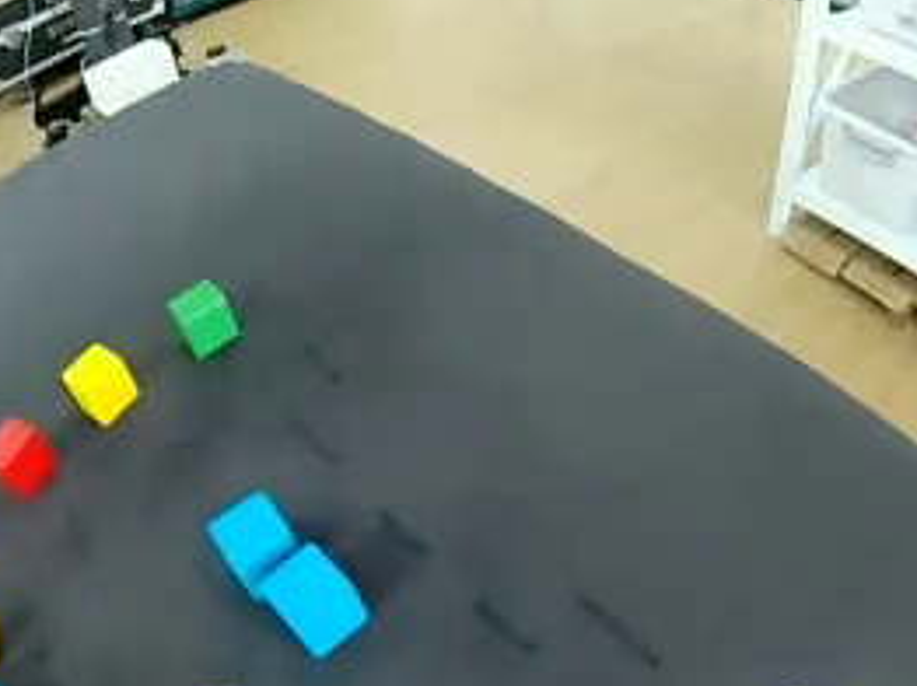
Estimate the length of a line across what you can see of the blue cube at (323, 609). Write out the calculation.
Actual span ≈ 3.8 cm
Edge pixels: (284, 564), (346, 636)
Span in the image = √((346 - 284)² + (636 - 564)²) = 95 px
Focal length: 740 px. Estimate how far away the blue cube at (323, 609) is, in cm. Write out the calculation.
Distance from the camera = focal length × actual span / span in the image = 740 × 3.8 / 95 = 29.6 cm
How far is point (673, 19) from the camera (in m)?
2.414
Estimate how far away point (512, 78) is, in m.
2.105
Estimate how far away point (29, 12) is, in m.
2.100
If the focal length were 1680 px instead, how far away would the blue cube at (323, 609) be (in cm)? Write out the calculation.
Distance from the camera = focal length × actual span / span in the image = 1680 × 3.8 / 95 = 67.2 cm
